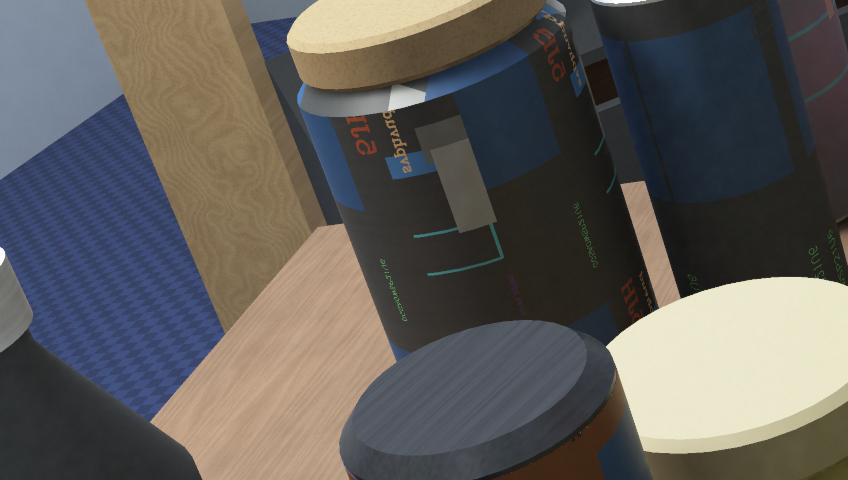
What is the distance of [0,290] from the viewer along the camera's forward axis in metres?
0.326

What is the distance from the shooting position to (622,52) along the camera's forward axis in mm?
524

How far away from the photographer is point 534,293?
51.0cm

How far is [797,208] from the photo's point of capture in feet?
1.758

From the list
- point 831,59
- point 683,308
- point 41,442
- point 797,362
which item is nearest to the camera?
point 41,442

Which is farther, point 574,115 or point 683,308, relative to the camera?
point 574,115

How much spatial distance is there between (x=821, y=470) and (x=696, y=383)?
3.3cm

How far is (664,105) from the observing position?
52.3cm

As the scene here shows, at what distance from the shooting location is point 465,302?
1.679 feet

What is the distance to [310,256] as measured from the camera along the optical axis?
774 mm

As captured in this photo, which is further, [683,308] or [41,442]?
[683,308]

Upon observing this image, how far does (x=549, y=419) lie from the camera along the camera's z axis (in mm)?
308

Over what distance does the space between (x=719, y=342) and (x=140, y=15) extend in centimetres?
223.7

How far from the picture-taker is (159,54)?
2566 millimetres

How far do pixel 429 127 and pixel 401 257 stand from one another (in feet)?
0.143

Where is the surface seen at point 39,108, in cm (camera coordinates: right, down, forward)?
(-90.4, -30.9, 421.1)

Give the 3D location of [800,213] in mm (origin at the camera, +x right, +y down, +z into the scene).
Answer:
(113, -8, 537)

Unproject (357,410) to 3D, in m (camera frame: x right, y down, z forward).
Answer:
(-0.012, 0.032, 0.332)

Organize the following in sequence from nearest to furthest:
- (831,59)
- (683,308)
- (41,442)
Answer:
(41,442)
(683,308)
(831,59)

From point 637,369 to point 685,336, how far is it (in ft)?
0.047

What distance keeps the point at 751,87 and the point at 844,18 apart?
31.94 inches

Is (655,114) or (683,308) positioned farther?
(655,114)

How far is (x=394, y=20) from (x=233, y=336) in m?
0.261
